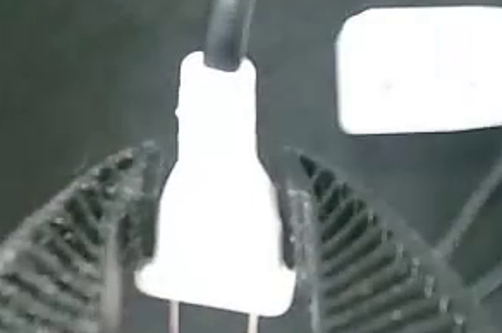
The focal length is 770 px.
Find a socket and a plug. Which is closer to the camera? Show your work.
Socket: at (442, 71), depth ≈ 19.0 cm
Plug: at (215, 225), depth ≈ 12.0 cm
Depths: 12.0 < 19.0
Answer: plug
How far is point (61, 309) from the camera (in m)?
0.09
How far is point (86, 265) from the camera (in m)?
0.10
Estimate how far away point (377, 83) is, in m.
0.19
